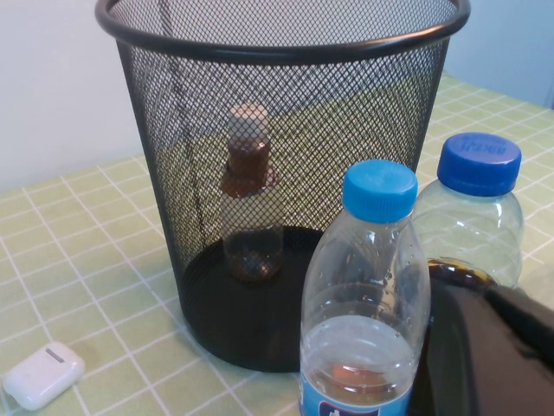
Input: Is the surface at (105, 152) or the surface at (149, 338) the nearer one? Answer in a sentence.
Output: The surface at (149, 338) is closest.
Input: For this image, is the small white earbud case at (43, 375) less than 0.2 metres away from the camera?
Output: No
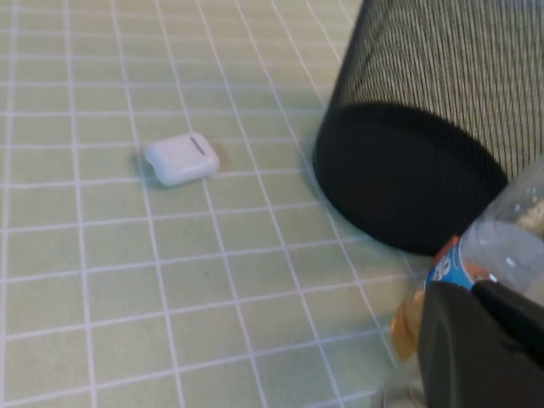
Input: Is the blue-label bottle at (501, 246) or the surface at (28, 109) the nearer one? Answer in a sentence.
Output: The blue-label bottle at (501, 246) is closest.
Input: For this image, is the surface at (331, 336) less than 0.79 metres away from the camera?
Output: Yes
